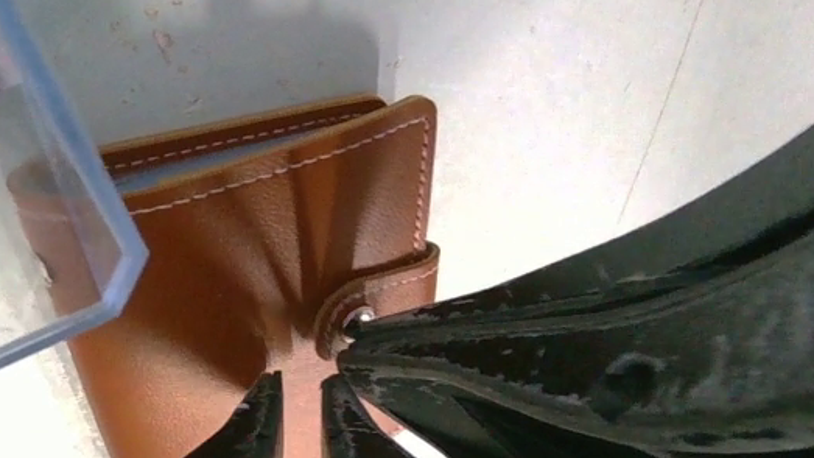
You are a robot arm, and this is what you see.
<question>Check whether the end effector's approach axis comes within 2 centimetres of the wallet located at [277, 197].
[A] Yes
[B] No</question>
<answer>B</answer>
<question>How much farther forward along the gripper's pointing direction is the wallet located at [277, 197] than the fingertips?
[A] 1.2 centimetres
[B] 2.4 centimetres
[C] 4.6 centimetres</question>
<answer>A</answer>
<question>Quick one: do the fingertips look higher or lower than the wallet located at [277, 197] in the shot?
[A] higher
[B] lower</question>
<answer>B</answer>
